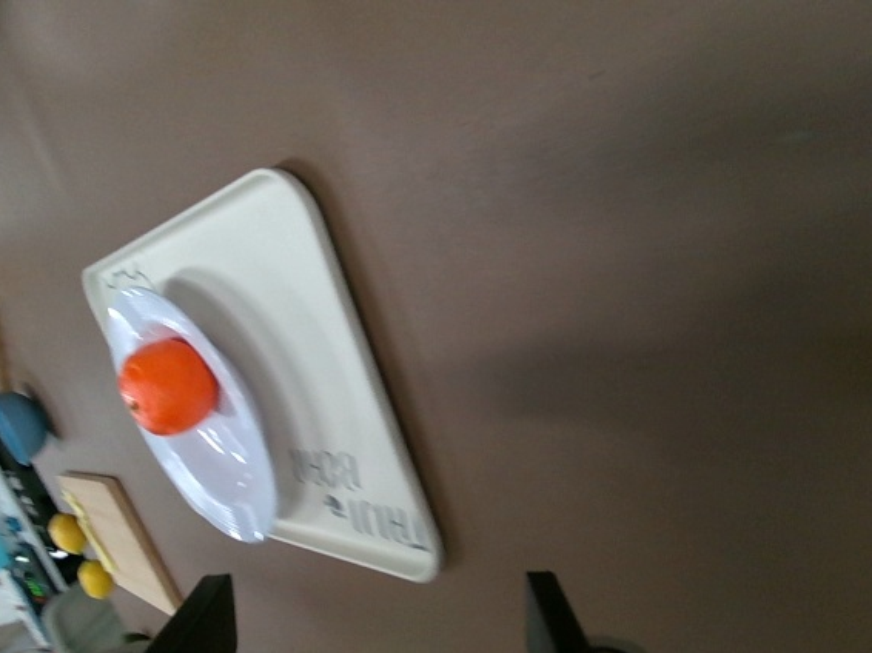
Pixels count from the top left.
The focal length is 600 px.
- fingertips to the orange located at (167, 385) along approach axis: 28.4 cm
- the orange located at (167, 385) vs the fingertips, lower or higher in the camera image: higher
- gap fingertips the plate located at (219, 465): 40.8 cm
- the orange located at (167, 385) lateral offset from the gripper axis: 17.5 cm to the left
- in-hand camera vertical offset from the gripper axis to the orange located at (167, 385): 1.7 cm up
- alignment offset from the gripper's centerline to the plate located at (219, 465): 16.5 cm to the left, 6.7 cm down
